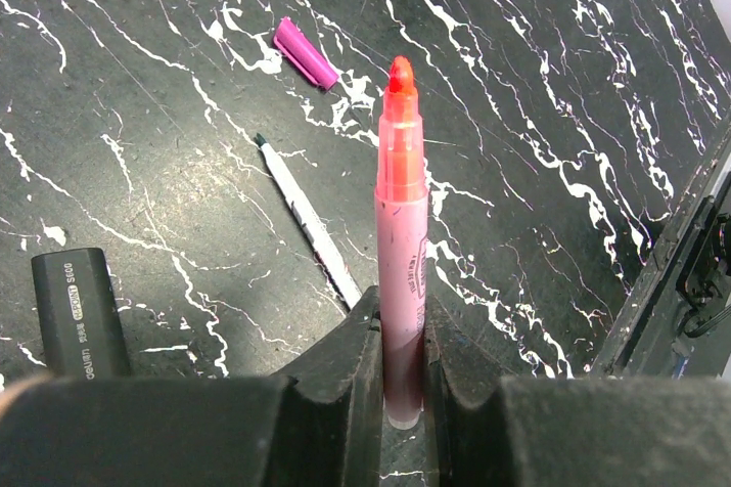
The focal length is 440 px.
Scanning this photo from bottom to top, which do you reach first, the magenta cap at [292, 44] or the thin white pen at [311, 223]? the thin white pen
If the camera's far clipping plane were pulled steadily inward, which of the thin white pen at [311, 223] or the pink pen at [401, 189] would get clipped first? the thin white pen
